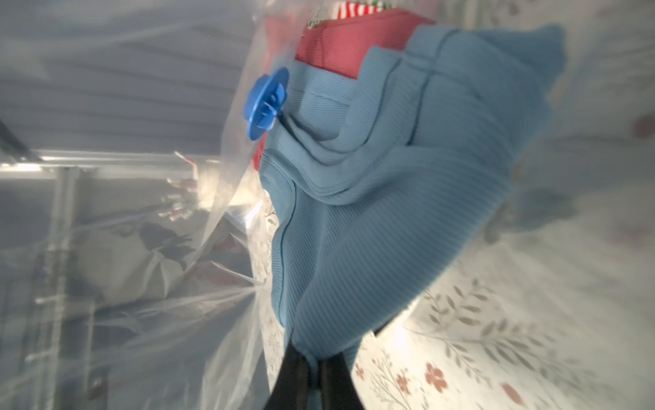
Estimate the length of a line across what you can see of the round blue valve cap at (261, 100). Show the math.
Physical size ≈ 2.5 cm
Endpoints: (248, 94), (280, 109)
Size in the image = √((280 − 248)² + (109 − 94)²) = 35 px
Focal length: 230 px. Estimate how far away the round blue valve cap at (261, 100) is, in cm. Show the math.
Distance from the camera = focal length × physical size ÷ size in the image = 230 × 2.5 ÷ 35 = 16.4 cm
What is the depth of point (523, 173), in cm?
11.3
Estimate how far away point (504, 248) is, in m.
0.121
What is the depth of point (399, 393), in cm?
18.7
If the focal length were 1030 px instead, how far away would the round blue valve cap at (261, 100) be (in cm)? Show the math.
Distance from the camera = focal length × physical size ÷ size in the image = 1030 × 2.5 ÷ 35 = 73.6 cm
